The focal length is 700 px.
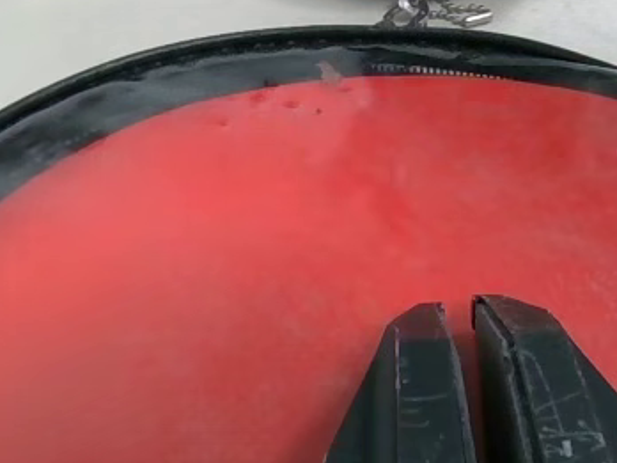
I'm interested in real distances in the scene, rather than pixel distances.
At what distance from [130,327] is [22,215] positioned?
34mm

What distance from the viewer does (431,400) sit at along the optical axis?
0.233 feet

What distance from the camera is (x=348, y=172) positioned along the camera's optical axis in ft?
0.425

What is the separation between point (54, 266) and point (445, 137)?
0.073 metres

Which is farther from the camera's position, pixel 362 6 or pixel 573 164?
pixel 362 6

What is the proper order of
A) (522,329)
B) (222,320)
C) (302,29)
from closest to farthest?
(522,329)
(222,320)
(302,29)

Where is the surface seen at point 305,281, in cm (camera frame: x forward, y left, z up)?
(11.4, 0.0, -0.8)

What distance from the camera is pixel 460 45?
14.8 centimetres

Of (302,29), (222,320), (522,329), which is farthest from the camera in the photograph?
(302,29)

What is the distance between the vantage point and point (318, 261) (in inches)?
4.59

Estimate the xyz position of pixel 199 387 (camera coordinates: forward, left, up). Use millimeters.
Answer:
(104, 16, -23)

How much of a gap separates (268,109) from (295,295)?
0.152 feet

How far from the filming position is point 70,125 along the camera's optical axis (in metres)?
0.145

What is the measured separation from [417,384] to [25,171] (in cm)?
9.5

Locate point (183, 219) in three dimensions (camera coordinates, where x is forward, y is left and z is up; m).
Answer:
(0.126, 0.022, 0.002)

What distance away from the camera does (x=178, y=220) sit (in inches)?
4.97

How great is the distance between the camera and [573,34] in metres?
0.182

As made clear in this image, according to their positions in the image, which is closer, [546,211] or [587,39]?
[546,211]

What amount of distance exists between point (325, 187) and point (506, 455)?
0.068 meters

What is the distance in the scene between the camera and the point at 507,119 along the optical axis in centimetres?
13.3

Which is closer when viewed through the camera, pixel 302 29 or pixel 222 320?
pixel 222 320

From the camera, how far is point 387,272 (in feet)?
0.372

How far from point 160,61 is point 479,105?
0.069 metres
